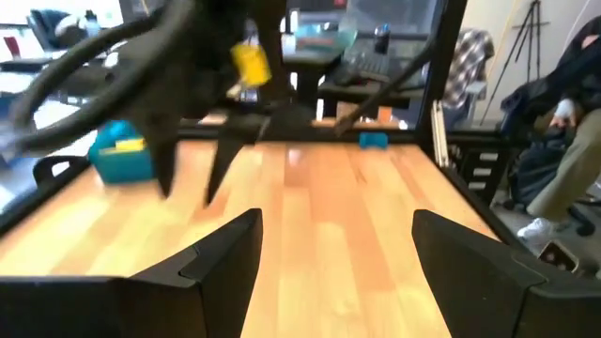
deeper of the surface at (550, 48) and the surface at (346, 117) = The surface at (550, 48)
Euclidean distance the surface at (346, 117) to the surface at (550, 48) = 3551 mm
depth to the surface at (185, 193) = 529 mm
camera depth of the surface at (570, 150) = 1544 mm
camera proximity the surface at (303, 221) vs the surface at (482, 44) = The surface at (303, 221)
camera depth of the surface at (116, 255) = 396 mm
